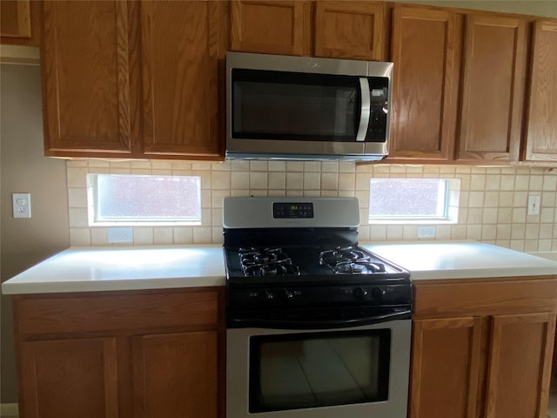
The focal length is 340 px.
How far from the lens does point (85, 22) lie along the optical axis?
1.41m

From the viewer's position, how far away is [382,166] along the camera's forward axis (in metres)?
1.99

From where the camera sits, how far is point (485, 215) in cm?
212

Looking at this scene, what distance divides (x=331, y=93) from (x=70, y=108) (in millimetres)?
1105

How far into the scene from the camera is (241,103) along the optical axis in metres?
1.45

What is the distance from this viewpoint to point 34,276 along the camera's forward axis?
126 cm

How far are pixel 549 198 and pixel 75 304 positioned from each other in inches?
105

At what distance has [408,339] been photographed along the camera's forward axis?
4.72ft

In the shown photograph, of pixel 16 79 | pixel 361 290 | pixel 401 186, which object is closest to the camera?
pixel 361 290

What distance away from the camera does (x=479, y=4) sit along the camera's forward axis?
77.0 inches

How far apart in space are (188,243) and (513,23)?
2.00m

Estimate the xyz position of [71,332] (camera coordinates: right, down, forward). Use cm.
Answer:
(-76, 45, 125)

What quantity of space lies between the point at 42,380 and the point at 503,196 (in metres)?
2.53

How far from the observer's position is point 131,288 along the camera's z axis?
1.26m

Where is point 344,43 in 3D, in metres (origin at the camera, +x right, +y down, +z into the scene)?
(0.30, -0.76, 1.58)

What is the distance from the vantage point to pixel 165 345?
1.32 meters

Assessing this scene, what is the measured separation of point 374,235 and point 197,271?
1.12 metres

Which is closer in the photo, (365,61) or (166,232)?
(365,61)

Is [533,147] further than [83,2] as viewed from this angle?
Yes

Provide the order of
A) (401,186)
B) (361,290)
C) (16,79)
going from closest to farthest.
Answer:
(361,290), (16,79), (401,186)

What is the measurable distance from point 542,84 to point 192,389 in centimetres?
220

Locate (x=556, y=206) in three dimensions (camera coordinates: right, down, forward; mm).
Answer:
(1785, -14, 2199)

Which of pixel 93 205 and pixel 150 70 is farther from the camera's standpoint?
pixel 93 205
